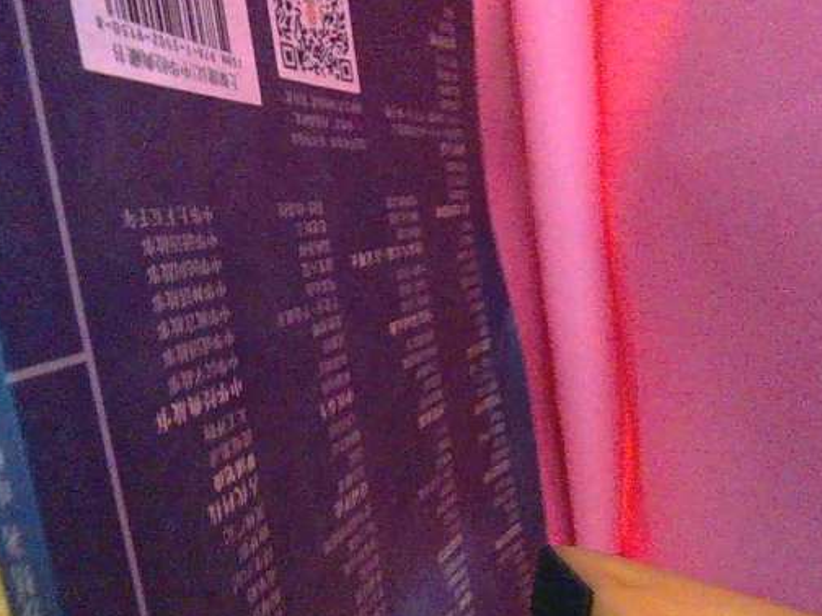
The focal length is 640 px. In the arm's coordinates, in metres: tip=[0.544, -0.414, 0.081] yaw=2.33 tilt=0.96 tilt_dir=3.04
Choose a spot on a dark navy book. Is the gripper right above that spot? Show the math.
Dark navy book: pixel (307, 352)
Spot straight below the gripper: (334, 575)
Error right in the image ≈ -0.008 m
Error up in the image ≈ 0.032 m
Image right, in the arm's axes = (cos(yaw), sin(yaw)) = (cos(2.33), sin(2.33)) = (-0.688, 0.725)
Image up, in the arm's axes = (-sin(yaw), cos(yaw)) = (-0.725, -0.688)
Move = error right × image right + error up × image up = -0.008 × (-0.688, 0.725) + 0.032 × (-0.725, -0.688) = (-0.018, -0.028) m
New position = tip + move = (0.544, -0.414) + (-0.018, -0.028) = (0.526, -0.442) m
Length of the move = √((-0.018)² + (-0.028)²) = 0.033 m
Lined up (within 0.02 m)? 0.033 ≥ 0.02, so no
